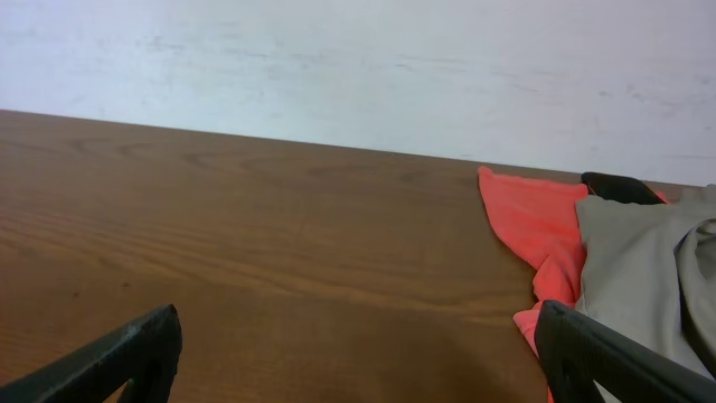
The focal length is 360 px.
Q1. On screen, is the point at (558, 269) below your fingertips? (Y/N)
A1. N

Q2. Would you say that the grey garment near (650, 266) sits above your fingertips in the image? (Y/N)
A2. Y

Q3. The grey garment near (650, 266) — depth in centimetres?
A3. 29.4

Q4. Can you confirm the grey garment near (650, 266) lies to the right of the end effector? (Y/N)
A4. Y

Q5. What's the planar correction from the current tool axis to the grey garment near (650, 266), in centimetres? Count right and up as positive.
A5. 24.1, -10.1

